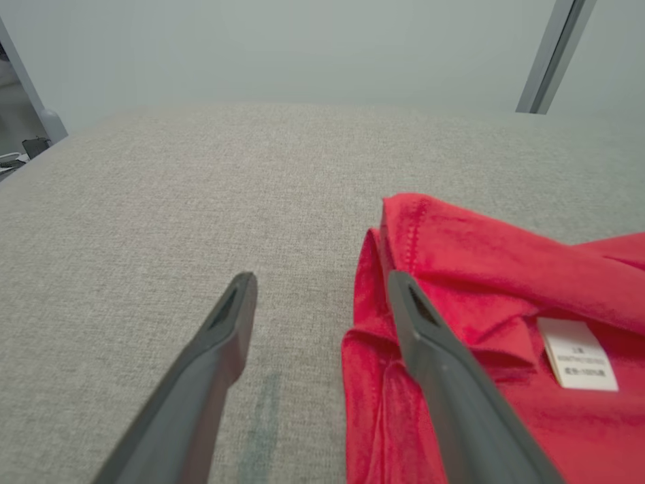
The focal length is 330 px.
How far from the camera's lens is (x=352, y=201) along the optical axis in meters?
0.221

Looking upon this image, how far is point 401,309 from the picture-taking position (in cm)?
8.9

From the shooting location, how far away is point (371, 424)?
120mm

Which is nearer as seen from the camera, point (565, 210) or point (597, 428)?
point (597, 428)

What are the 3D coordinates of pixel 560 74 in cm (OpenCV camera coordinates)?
(43.8, -30.9, 59.9)

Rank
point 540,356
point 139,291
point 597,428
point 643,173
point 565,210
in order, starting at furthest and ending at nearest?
1. point 643,173
2. point 565,210
3. point 139,291
4. point 540,356
5. point 597,428

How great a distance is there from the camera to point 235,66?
0.636 m

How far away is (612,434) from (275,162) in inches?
9.71

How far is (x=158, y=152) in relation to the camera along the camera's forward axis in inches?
11.38

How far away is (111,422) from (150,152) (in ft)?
0.749

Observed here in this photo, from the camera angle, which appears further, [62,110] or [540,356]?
[62,110]

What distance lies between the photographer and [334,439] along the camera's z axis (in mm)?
120

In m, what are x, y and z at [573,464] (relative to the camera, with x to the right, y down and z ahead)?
(0.086, 0.076, 0.105)

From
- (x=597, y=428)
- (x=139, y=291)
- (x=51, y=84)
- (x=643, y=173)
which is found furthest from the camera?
(x=51, y=84)

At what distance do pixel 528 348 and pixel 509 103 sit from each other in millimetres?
657

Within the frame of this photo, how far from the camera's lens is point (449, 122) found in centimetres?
32.6

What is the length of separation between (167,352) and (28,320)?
0.261ft

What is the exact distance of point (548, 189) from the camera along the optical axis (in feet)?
0.751

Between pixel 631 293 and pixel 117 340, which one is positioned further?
pixel 117 340

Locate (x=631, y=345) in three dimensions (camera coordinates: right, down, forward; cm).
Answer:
(13.2, 4.4, 13.3)

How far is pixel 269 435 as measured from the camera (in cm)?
12.2

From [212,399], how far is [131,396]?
8.8cm

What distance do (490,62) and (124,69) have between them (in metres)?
0.684
